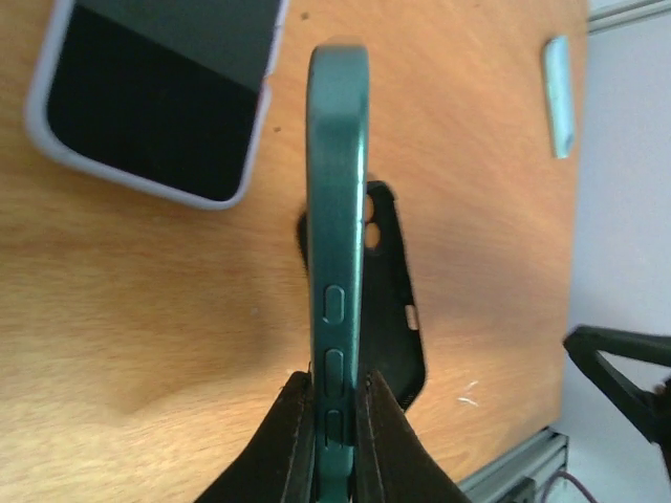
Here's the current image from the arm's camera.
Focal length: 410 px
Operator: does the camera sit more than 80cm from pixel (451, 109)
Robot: no
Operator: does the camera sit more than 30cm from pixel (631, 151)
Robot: yes
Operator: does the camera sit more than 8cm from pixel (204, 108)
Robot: yes
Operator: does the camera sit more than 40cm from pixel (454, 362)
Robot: no
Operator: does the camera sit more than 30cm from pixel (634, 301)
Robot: yes
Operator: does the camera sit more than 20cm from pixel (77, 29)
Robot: no
